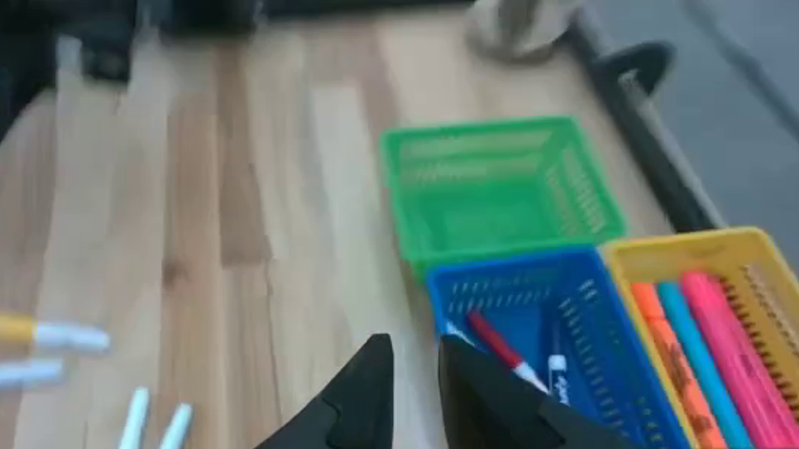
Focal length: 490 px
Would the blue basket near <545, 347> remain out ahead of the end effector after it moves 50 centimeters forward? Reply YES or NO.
NO
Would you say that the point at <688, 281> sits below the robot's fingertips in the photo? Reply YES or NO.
NO
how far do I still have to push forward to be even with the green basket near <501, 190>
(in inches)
approximately 12.1 inches
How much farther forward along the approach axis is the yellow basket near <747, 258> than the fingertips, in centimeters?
approximately 21.3 centimeters
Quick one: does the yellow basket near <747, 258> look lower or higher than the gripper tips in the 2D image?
higher
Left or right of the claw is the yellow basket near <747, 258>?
right
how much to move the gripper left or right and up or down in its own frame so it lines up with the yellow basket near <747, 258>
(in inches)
right by 9.7 inches / down by 2.1 inches
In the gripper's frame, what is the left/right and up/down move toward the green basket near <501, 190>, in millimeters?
right by 99 millimeters / down by 27 millimeters
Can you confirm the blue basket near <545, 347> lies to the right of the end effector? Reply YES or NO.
YES
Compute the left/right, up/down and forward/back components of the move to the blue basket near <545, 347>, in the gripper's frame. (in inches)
right by 4.4 inches / down by 4.5 inches / forward by 7.9 inches
